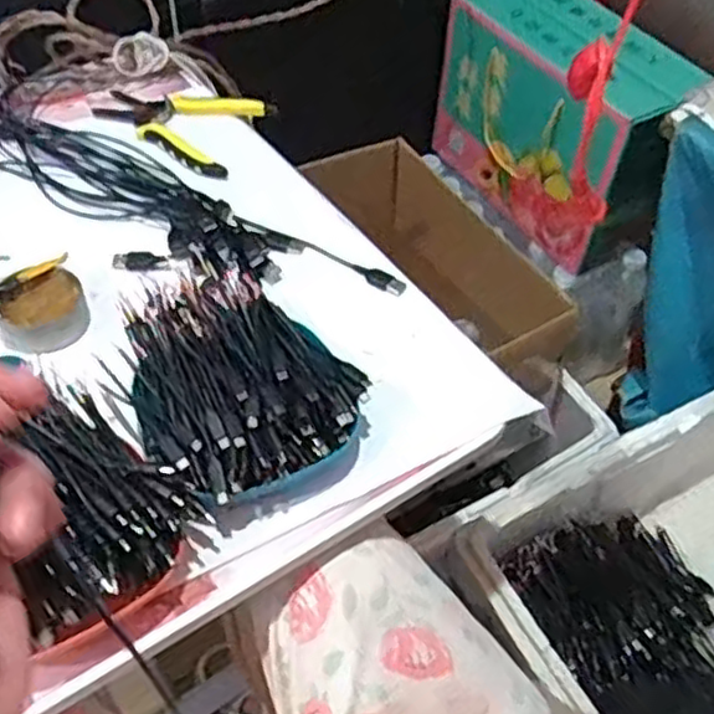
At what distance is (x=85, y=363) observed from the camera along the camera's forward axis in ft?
1.853

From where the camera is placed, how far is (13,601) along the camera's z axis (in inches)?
10.98

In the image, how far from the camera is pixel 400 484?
553 millimetres

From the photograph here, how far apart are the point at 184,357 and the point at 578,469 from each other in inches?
17.89

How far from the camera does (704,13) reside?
1.030m

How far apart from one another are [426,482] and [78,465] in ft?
0.745

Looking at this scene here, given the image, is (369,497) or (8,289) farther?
(8,289)

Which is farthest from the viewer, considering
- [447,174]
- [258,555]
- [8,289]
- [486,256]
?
[447,174]

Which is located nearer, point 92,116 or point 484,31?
point 92,116

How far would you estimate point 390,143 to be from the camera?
107.5 cm

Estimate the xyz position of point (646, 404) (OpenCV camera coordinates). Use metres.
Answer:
(0.350, 0.057, 0.978)

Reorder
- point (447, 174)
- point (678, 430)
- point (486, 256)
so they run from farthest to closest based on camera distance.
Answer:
point (447, 174), point (486, 256), point (678, 430)

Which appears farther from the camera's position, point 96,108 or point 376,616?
point 96,108

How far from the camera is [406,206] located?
3.547 feet

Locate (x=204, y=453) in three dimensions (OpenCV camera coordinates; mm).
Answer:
(-93, 59, 500)

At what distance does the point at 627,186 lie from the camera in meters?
1.066

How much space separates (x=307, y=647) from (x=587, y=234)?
0.736 m

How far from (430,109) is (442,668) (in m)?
0.932

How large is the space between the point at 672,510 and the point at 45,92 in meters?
0.790

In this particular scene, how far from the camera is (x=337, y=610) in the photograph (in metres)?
0.519

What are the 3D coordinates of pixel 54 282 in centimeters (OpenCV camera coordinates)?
(-22.3, -5.4, 61.8)

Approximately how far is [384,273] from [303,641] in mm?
296

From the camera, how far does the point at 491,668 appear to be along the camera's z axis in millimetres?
519
